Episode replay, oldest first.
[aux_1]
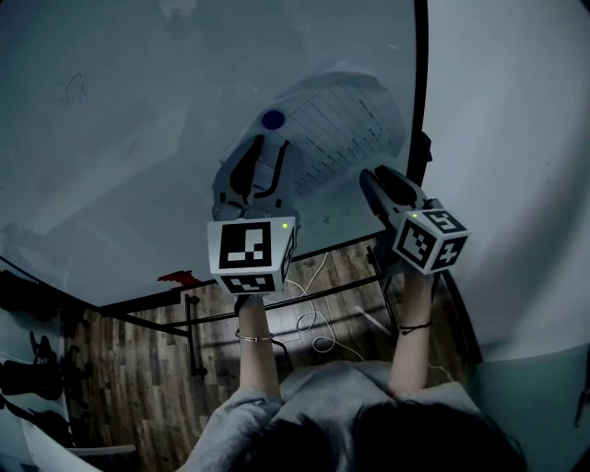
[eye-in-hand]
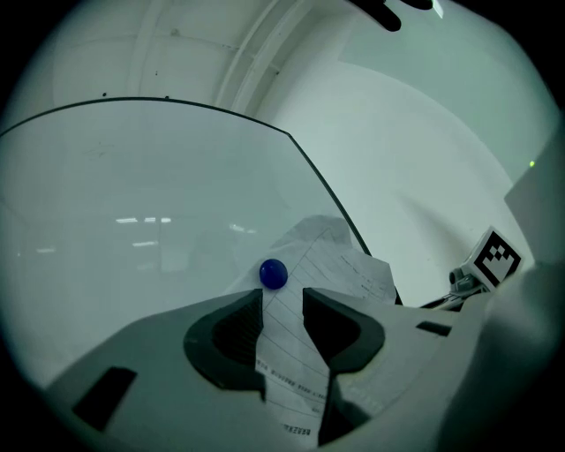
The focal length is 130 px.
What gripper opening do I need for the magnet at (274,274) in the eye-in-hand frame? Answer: 0.026 meters
